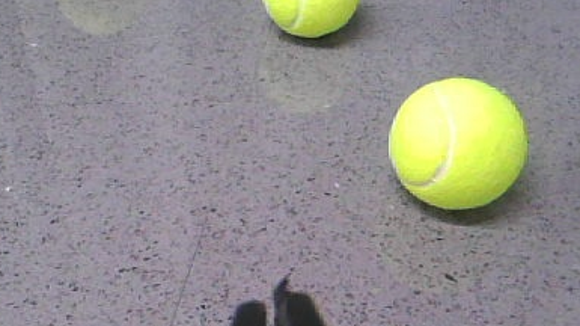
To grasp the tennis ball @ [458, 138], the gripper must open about 7 centimetres.
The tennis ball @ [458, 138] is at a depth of 35 centimetres.
